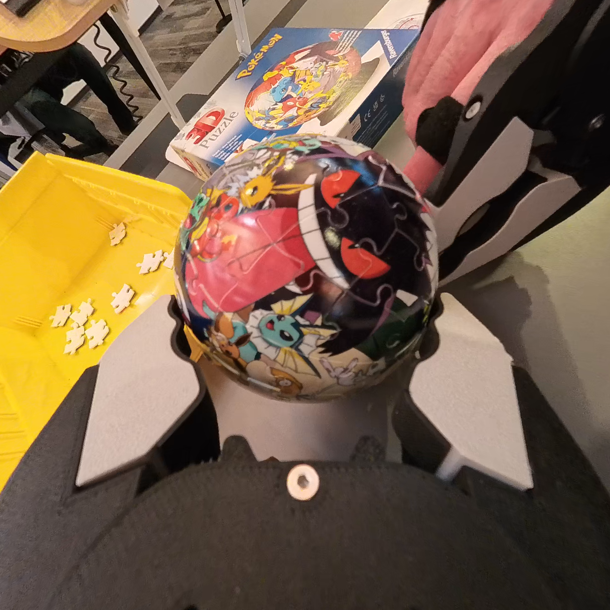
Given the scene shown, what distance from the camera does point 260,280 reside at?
7.8cm

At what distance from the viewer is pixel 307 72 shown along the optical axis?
252 millimetres

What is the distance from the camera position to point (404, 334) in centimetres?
9.3

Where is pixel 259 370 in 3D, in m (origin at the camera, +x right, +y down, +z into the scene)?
(-0.016, 0.023, 0.091)

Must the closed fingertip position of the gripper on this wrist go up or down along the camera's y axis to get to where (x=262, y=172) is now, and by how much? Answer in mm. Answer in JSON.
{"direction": "up", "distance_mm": 33}

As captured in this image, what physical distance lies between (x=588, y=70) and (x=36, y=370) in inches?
17.34

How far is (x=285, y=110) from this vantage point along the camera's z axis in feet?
0.794

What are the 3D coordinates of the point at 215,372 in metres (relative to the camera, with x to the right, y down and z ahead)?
(-0.076, 0.058, 0.219)

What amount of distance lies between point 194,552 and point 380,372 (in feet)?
0.249

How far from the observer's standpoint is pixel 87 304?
12.11 inches

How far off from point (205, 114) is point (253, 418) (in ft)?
1.050

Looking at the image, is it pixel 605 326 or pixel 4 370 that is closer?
pixel 605 326

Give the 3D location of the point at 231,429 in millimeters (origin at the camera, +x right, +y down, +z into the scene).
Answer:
(-56, 95, 195)

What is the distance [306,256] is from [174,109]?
1.217 ft

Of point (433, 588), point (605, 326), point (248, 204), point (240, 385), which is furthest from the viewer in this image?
point (605, 326)

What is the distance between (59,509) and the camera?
0.049 m

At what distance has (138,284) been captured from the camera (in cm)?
29.4

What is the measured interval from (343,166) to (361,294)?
4.3 cm

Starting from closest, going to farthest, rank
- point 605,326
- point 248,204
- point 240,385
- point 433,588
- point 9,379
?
point 433,588 → point 248,204 → point 240,385 → point 605,326 → point 9,379

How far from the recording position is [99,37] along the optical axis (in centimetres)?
254.7

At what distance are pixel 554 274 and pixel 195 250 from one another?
208mm

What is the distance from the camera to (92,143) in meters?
1.754

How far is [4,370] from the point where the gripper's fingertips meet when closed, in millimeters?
309

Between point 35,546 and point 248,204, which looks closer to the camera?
point 35,546

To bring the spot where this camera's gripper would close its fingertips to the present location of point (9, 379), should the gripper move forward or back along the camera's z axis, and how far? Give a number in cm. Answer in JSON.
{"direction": "forward", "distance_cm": 9.2}

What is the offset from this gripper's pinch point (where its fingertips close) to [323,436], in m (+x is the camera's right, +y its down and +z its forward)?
(0.012, 0.098, 0.028)

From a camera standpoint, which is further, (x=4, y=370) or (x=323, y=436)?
(x=4, y=370)
